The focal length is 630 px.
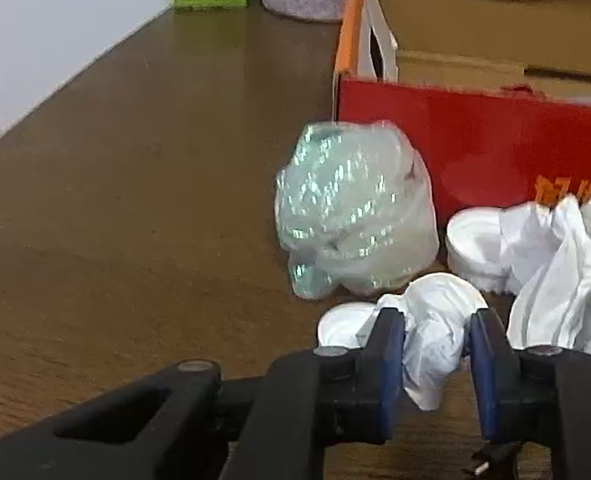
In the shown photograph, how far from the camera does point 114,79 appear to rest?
0.432 metres

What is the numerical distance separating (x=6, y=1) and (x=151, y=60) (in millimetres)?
434

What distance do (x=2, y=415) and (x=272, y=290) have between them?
118 mm

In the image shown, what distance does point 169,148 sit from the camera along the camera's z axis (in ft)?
1.141

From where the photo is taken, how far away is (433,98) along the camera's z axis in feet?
0.785

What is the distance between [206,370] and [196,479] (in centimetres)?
2.0

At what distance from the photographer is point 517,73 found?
0.450 m

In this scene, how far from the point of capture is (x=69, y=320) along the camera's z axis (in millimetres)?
236

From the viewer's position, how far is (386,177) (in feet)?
0.730

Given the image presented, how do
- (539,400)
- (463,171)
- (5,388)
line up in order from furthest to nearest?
(463,171) > (5,388) > (539,400)

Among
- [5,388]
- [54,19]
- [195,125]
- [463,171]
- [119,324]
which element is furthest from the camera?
[54,19]

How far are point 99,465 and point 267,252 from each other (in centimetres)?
20.2

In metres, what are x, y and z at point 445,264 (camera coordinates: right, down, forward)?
(0.064, 0.011, 0.264)

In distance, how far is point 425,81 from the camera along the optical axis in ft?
1.411

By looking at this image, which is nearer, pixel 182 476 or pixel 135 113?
pixel 182 476

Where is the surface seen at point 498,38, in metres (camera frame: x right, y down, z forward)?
(0.153, -0.154, 0.443)

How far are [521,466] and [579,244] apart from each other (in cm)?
7.3

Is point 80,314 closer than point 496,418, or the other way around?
point 496,418

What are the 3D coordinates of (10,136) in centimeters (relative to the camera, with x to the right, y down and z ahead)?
(-18.2, -5.8, 36.0)

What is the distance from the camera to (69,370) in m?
0.216

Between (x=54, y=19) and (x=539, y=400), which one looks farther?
(x=54, y=19)

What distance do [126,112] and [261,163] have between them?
11.1 centimetres

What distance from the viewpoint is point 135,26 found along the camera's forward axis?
716mm
